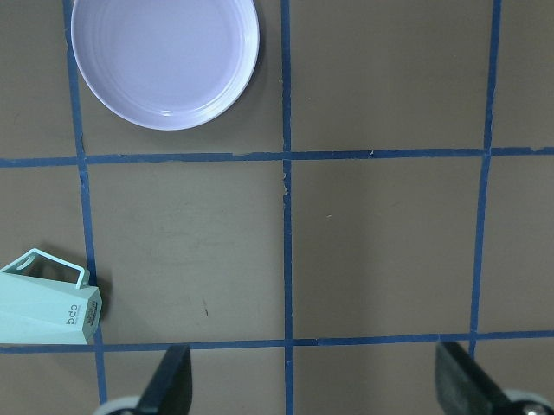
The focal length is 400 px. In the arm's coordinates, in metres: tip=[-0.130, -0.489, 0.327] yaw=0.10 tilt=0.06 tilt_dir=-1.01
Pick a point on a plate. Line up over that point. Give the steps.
Plate: pixel (168, 64)
Spot straight below the gripper: (282, 213)
Offset right in the picture ≈ -0.129 m
Offset up in the picture ≈ 0.175 m
Picture right, in the arm's axes = (cos(yaw), sin(yaw)) = (cos(0.10), sin(0.10)) = (0.995, 0.100)
Picture up, in the arm's axes = (-sin(yaw), cos(yaw)) = (-0.100, 0.995)
Move = offset right × picture right + offset up × picture up = -0.129 × (0.995, 0.100) + 0.175 × (-0.100, 0.995) = (-0.146, 0.161) m
Target = tip + move = (-0.130, -0.489) + (-0.146, 0.161) = (-0.276, -0.328) m
Length of the move = √((-0.146)² + 0.161²) = 0.217 m
Lined up before the move (within 0.02 m)? 0.217 ≥ 0.02, so no
